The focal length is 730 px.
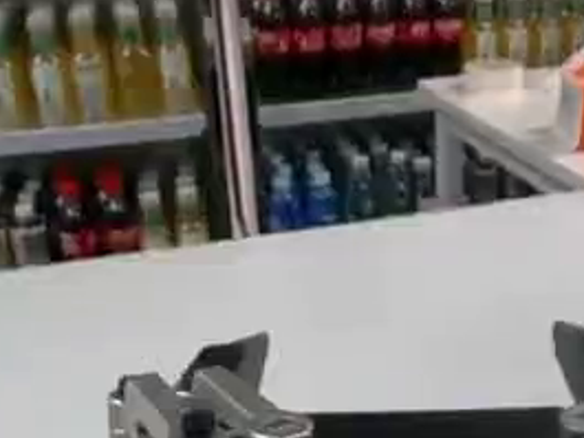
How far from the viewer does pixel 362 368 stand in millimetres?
480

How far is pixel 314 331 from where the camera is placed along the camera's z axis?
0.526m

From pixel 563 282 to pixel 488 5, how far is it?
100.7cm

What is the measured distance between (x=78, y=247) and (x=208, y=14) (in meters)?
0.511

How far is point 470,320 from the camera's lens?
521mm

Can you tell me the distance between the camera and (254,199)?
134.6 centimetres

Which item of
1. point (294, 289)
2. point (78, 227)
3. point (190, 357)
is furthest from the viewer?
point (78, 227)

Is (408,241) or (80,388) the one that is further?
(408,241)

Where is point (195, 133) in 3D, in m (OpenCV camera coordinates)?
(-0.174, -0.160, 1.387)

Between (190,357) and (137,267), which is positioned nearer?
(190,357)

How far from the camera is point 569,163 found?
82.9cm

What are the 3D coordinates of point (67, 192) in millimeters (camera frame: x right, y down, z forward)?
(-406, -50, 1410)

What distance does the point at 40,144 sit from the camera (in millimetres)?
1339

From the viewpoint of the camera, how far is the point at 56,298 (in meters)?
0.604

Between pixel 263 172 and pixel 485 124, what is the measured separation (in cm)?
53.0

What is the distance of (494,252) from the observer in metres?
0.622

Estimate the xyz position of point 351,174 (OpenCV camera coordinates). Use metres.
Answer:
(0.124, -0.090, 1.474)

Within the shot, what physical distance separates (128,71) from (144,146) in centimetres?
26.1

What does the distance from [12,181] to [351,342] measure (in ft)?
3.971

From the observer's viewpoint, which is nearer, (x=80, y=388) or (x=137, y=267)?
(x=80, y=388)

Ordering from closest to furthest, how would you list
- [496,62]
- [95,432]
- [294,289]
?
[95,432] < [294,289] < [496,62]

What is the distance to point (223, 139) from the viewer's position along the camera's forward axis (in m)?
1.304

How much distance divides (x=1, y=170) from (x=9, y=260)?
0.250 m
